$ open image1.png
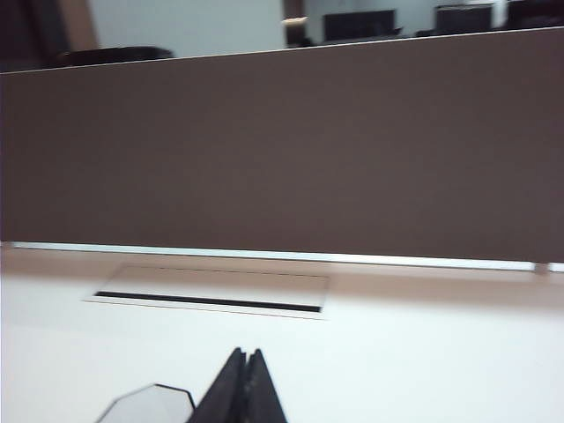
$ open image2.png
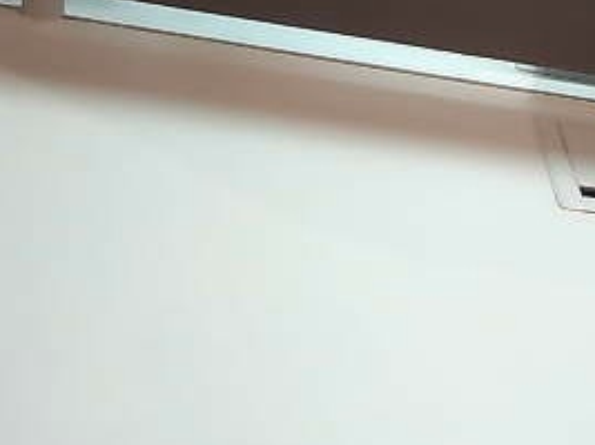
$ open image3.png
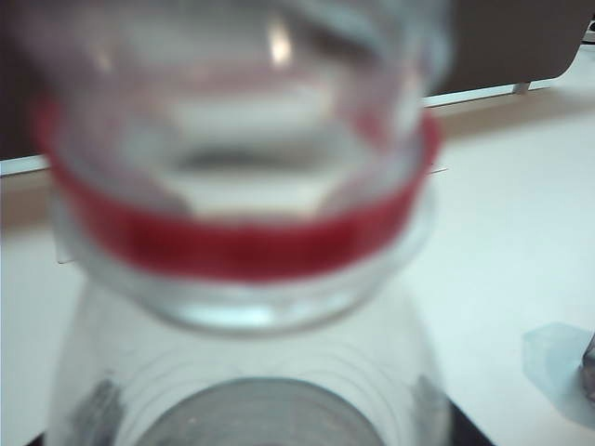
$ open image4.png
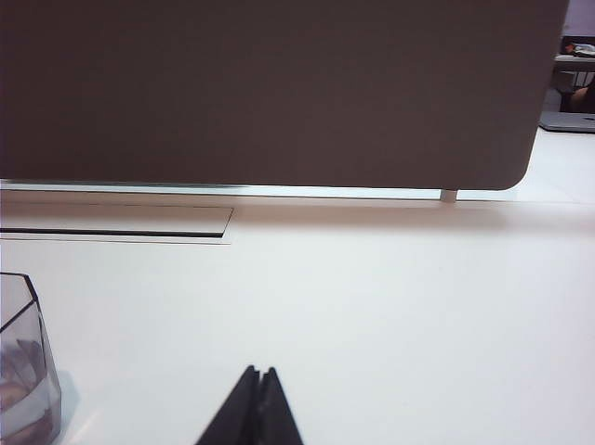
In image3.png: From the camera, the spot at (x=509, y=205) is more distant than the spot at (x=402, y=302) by 0.115 metres.
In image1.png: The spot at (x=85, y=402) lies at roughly 0.453 metres from the camera.
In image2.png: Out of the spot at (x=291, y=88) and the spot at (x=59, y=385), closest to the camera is the spot at (x=59, y=385).
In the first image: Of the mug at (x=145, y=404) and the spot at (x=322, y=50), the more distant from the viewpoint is the spot at (x=322, y=50).
